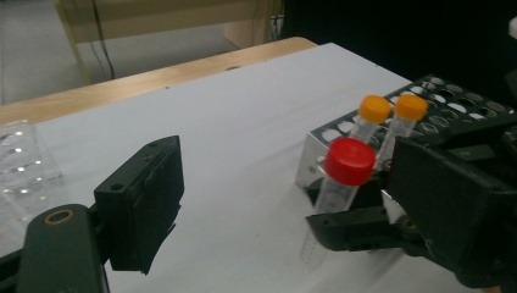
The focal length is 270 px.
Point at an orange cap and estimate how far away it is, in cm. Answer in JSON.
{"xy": [410, 109], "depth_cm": 19.1}
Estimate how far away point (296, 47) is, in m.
0.62
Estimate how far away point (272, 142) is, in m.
0.34
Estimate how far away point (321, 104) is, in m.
0.42
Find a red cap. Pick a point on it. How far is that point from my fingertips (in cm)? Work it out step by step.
Where the fingertips would meet: at (282, 161), depth ≈ 11.2 cm
Red cap: at (350, 155), depth ≈ 11.5 cm
Ahead = object depth - fingertip depth = 11.5 - 11.2 = 0.3 cm
Right of the fingertips ≈ 3.0 cm
Down from the fingertips ≈ -0.2 cm
Distance = √(ahead² + right² + down²) = √(0.3² + 3.0² + (-0.2)²) = 3.0 cm
